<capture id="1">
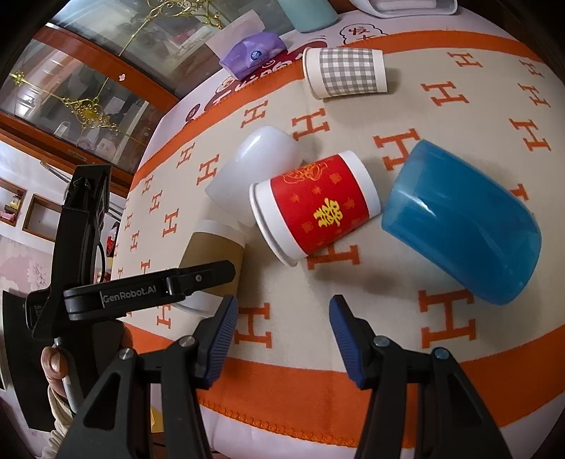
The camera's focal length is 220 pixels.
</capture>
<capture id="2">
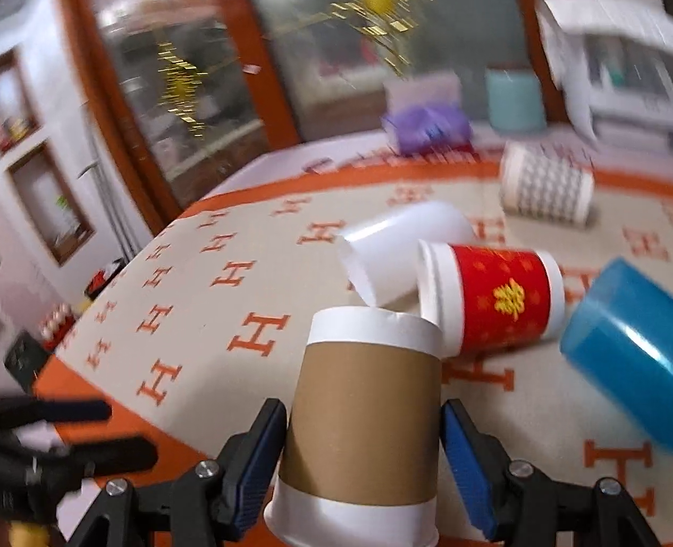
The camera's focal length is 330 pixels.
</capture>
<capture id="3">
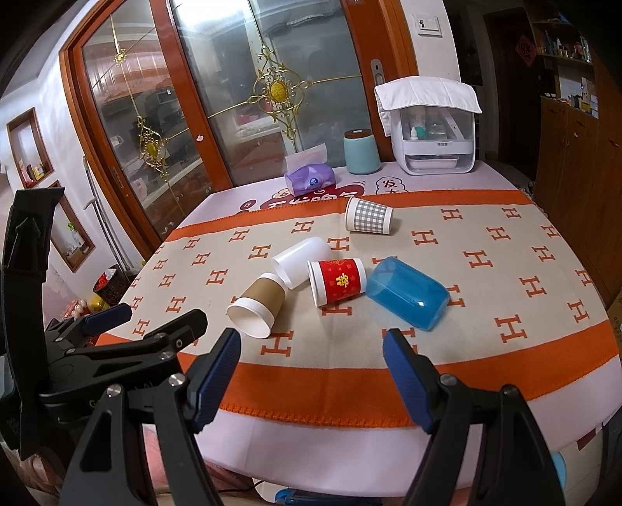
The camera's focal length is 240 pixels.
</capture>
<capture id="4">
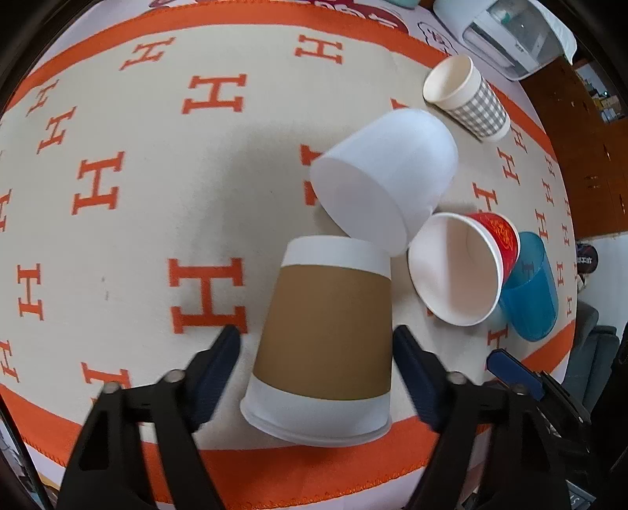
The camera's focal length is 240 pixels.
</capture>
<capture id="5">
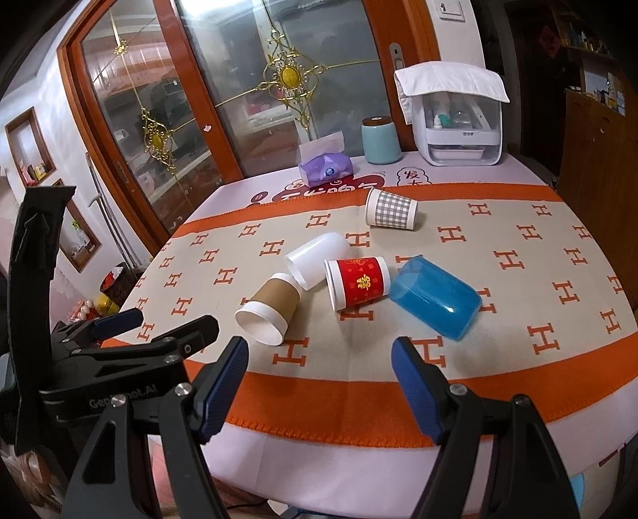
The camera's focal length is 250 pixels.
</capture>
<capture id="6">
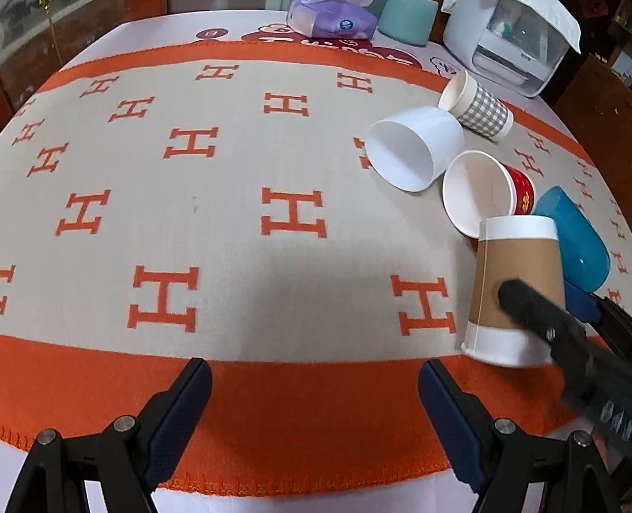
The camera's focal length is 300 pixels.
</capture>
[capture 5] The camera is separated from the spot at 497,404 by 6.7 cm.
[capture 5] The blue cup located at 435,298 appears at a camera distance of 25.2 cm.
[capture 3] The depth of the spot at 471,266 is 33.9 cm.
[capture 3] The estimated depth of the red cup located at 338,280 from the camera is 32.4 cm.
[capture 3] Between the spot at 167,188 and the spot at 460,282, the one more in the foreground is the spot at 460,282.
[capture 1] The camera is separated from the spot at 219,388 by 19.4 cm.
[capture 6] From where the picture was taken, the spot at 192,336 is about 16.1 cm away.
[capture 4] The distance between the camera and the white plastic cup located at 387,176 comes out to 9.7 cm.
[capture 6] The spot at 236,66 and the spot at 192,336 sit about 33.7 cm from each other.
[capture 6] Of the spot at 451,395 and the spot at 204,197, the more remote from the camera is the spot at 204,197.
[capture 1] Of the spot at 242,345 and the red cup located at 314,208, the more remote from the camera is the spot at 242,345.
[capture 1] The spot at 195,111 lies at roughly 44.2 cm from the camera.
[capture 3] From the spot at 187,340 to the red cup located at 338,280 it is 23.1 cm.
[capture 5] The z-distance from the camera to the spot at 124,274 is 114.9 cm.
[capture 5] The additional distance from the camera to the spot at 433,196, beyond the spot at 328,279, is 16.3 cm.
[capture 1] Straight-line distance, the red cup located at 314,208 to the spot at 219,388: 21.4 cm.
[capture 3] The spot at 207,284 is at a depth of 47.2 cm.
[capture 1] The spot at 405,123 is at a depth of 16.4 cm.
